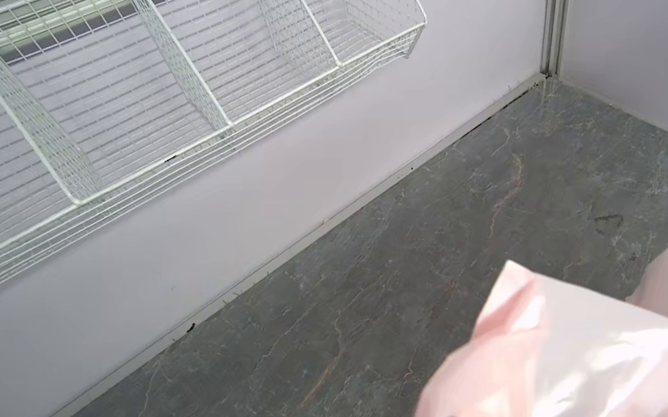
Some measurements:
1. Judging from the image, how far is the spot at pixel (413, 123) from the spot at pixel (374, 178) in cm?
About 11.2 cm.
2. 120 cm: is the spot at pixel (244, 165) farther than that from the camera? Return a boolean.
False
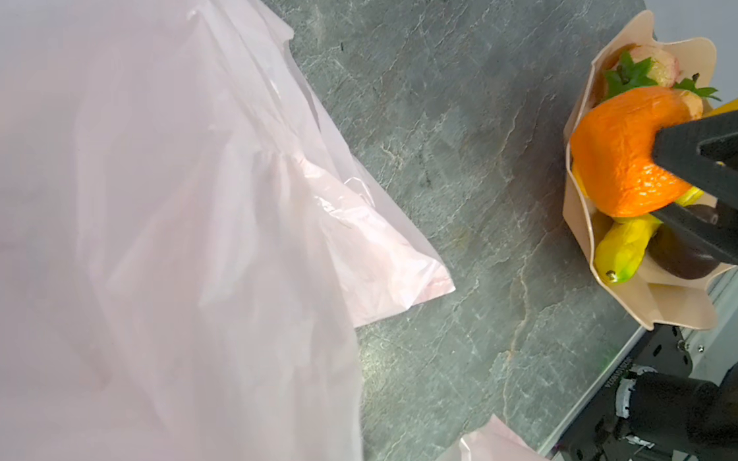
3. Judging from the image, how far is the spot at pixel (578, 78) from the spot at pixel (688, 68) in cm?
About 9.1 cm.
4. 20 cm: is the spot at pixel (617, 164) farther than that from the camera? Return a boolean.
True
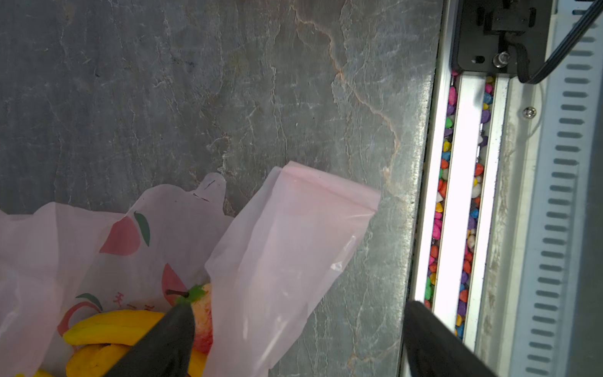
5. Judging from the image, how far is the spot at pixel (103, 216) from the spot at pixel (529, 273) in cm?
About 43.3 cm.
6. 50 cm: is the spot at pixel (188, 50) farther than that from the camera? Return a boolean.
False
